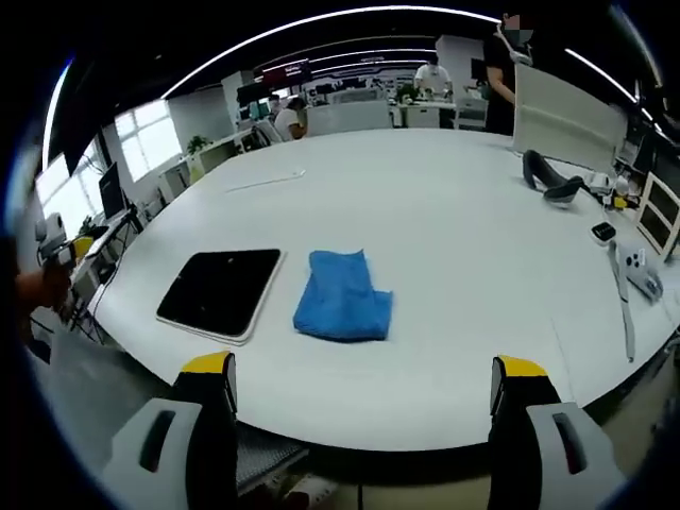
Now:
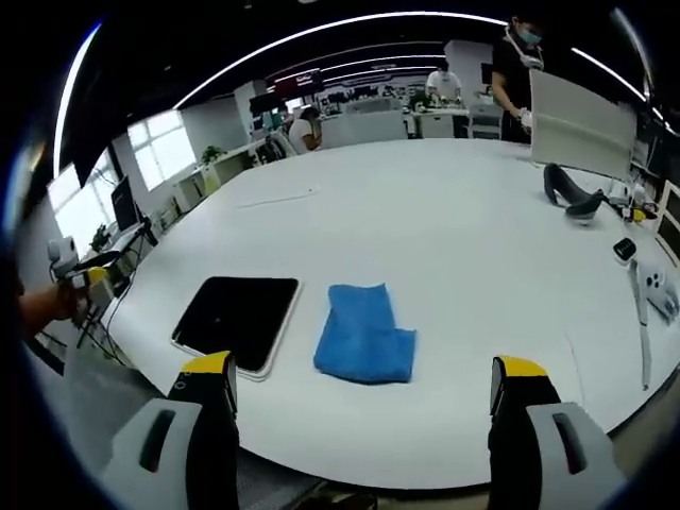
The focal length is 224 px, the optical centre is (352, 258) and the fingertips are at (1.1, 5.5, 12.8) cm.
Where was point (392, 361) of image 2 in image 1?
[369, 319]
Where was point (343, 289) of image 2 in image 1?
[323, 255]
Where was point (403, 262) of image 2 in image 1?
[381, 233]
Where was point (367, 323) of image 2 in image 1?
[345, 285]
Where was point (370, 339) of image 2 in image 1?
[348, 300]
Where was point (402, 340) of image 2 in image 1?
[379, 301]
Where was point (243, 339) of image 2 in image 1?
[226, 308]
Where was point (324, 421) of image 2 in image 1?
[303, 381]
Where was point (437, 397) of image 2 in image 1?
[416, 357]
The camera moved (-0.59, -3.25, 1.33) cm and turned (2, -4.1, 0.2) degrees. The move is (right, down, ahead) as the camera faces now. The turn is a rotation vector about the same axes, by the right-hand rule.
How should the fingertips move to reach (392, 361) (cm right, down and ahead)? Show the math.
Same point in image 1: (369, 319)
Lens distortion: too large to triangulate
Depth ≈ 20.5 cm
Right of the camera ≈ 4.0 cm
Down from the camera ≈ 10.3 cm
Offset = (right, down, depth) − fingertips = (4.0, 10.3, 20.5) − (1.1, 5.5, 12.8) = (2.9, 4.8, 7.7) cm
Is that point where the fingertips would close? no
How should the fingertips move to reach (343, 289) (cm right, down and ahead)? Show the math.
Same point in image 1: (323, 255)
Lens distortion: small
Corrected for the turn = (323, 255) rotated by (-2, 4.1, -0.2) degrees = (339, 263)
Shift in y = 263 − 289 = -26 px
Pixels from centre = 263 − 258 = 5 px
Depth = (focal length × move down − pixels from centre × move ahead) ÷ shift = (224 × (-3.25) − 5 × 1.33) ÷ (-26) = (-728 − 6.65) ÷ (-26) = -734.65 ÷ (-26) = 28.3 cm
Right of the camera = (x − centre x) × depth ÷ focal length = (343 − 352) × 28.3 ÷ 224 = -1.1 cm
Down from the camera = (y − centre y) × depth ÷ focal length = (289 − 258) × 28.3 ÷ 224 = 3.9 cm
Offset = (right, down, depth) − fingertips = (-1.1, 3.9, 28.3) − (1.1, 5.5, 12.8) = (-2.2, -1.6, 15.5) cm
Is that point where the fingertips would close? no
